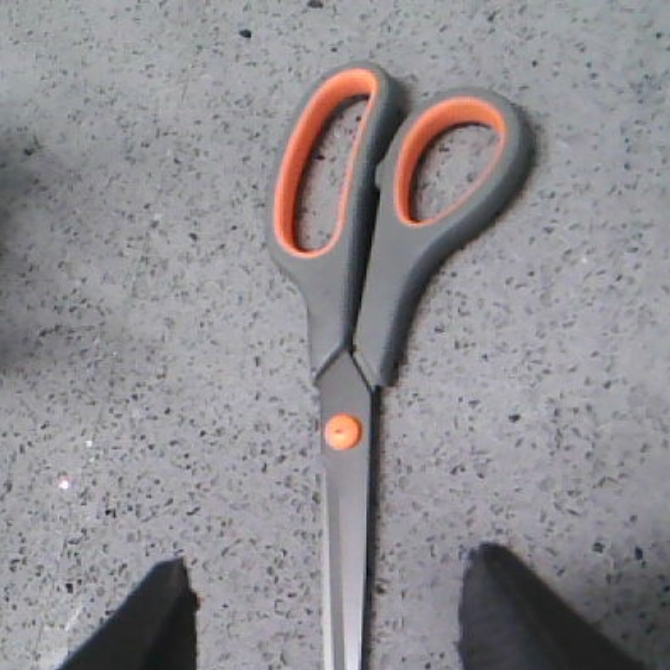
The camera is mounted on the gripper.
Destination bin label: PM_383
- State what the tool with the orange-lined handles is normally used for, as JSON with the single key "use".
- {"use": "cutting paper, fabric or similar materials"}
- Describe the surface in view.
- grey speckled surface
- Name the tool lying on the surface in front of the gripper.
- a pair of scissors
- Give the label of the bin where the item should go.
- PM_383
- Left or right of the gripper: the scissors at (368, 289)?
- The answer is right.
- How far in front of the tool tip does the scissors at (368, 289) sit along the gripper's pointing direction, ignoring sideways offset?
- Approximately 13.4cm.
